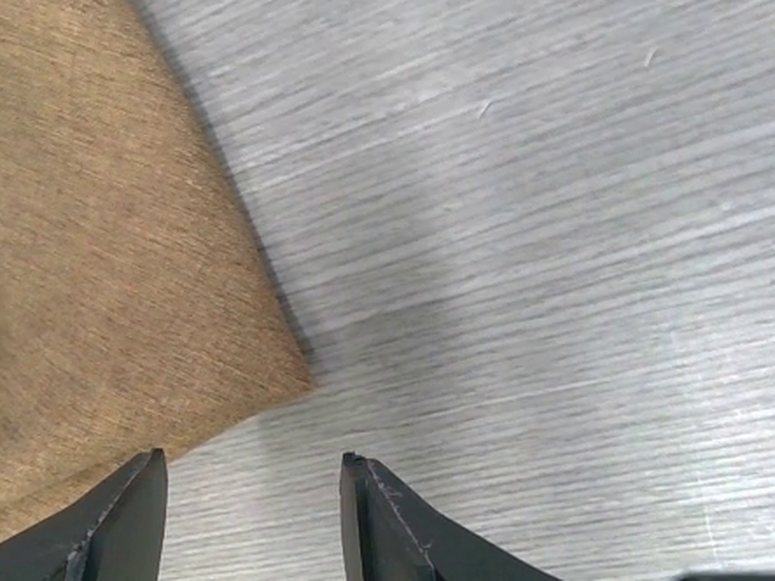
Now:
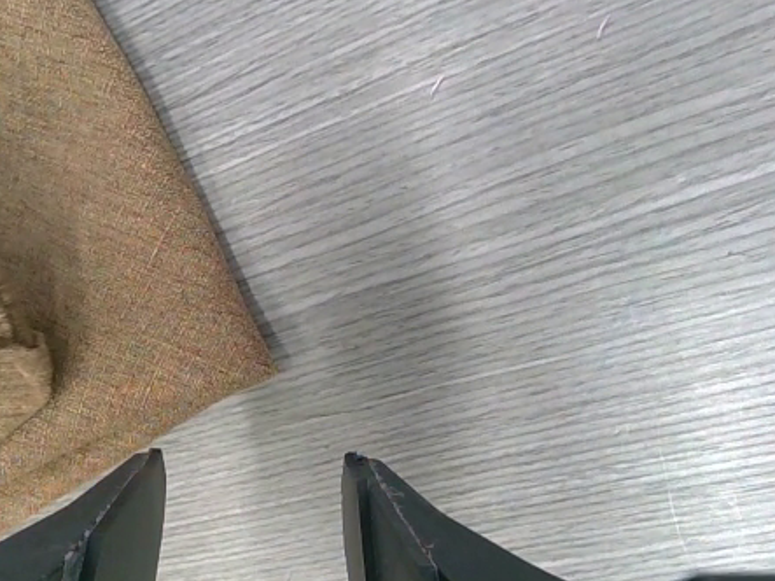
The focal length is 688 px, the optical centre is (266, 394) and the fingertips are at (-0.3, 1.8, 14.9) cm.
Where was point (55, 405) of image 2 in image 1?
[93, 414]
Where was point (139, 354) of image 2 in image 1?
[179, 366]
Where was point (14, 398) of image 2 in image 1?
[53, 406]
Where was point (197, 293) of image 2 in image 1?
[239, 308]
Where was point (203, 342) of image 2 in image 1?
[244, 356]
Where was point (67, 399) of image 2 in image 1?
[105, 409]
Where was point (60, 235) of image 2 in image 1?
[103, 248]
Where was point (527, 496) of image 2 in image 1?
[563, 515]
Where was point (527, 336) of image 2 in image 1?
[568, 358]
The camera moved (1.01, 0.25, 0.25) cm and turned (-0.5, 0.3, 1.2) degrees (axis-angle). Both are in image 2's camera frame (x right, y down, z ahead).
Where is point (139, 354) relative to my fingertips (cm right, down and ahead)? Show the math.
Same point in image 1: (179, 366)
Lens distortion: small
With the camera's turn undone = (179, 366) rotated by (0.5, -0.3, -1.2) degrees = (175, 362)
Disparity in x = 175 - 139 = 36 px
Pixels from centre = 175 - 266 = -91 px
Depth = (focal length · move right - pixels from centre · move ahead) / disparity = (688 · 1.01 - (-91) · 0.25) / 36 = (694.88 - (-22.75)) / 36 = 717.63 / 36 = 19.9 cm
Right of the camera = (x - centre x) · depth / focal length = (139 - 266) · 19.9 / 688 = -3.7 cm
Down from the camera = (y - centre y) · depth / focal length = (354 - 394) · 19.9 / 688 = -1.2 cm
From the fingertips = (right, down, depth) - fingertips = (-3.7, -1.2, 19.9) - (-0.3, 1.8, 14.9) = (-3.4, -3.0, 5.0) cm
Would closing now pinch that exact spot? no
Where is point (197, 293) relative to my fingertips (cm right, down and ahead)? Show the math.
Same point in image 1: (239, 308)
Lens distortion: small
With the camera's turn undone = (239, 308) rotated by (0.5, -0.3, -1.2) degrees = (233, 302)
Disparity in x = 233 - 197 = 36 px
Pixels from centre = 233 - 266 = -33 px
Depth = (focal length · move right - pixels from centre · move ahead) / disparity = (688 · 1.01 - (-33) · 0.25) / 36 = (694.88 - (-8.25)) / 36 = 703.13 / 36 = 19.5 cm
Right of the camera = (x - centre x) · depth / focal length = (197 - 266) · 19.5 / 688 = -2.0 cm
Down from the camera = (y - centre y) · depth / focal length = (293 - 394) · 19.5 / 688 = -2.9 cm
From the fingertips = (right, down, depth) - fingertips = (-2.0, -2.9, 19.5) - (-0.3, 1.8, 14.9) = (-1.7, -4.7, 4.6) cm
Would closing now pinch that exact spot? no
